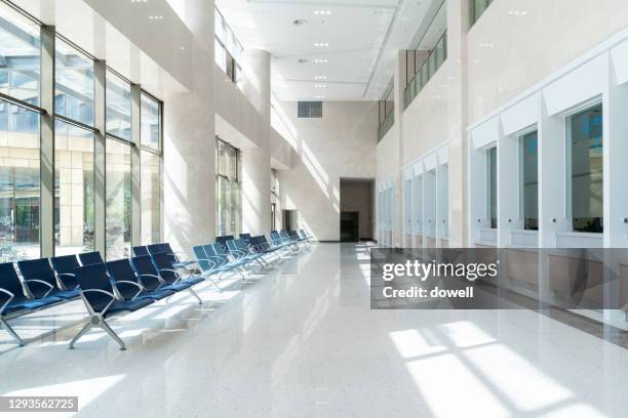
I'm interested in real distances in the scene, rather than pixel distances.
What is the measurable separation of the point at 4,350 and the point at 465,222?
8.39m

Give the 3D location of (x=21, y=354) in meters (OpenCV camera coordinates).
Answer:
(-2.66, 1.33, 4.52)

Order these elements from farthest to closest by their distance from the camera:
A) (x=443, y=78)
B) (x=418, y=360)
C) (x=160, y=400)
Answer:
(x=443, y=78) > (x=418, y=360) > (x=160, y=400)

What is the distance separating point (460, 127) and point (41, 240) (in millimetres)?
7958

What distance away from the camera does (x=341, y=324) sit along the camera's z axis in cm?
578

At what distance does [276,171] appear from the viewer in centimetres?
2622

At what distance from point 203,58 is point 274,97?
15095 mm

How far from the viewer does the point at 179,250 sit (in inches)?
411

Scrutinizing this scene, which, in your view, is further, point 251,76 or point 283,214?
point 283,214

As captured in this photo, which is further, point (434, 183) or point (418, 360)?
point (434, 183)

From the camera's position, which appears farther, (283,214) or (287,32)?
(283,214)

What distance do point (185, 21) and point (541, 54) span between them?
7.06m

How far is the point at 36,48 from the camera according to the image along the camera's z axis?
692 centimetres

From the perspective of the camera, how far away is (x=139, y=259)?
621 cm

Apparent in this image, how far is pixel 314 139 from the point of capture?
25969 mm

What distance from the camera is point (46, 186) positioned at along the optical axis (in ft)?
23.1

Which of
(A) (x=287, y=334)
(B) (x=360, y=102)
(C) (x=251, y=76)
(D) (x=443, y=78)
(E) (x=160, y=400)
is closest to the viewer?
(E) (x=160, y=400)

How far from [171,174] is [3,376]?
22.6 ft

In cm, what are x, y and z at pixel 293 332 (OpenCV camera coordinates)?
(-22, 134, 537)

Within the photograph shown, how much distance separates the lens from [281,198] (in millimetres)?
26109

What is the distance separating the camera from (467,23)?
10.1 metres

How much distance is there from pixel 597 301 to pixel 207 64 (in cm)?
856

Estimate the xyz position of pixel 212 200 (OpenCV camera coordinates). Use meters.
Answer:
(-2.24, -0.19, 11.02)
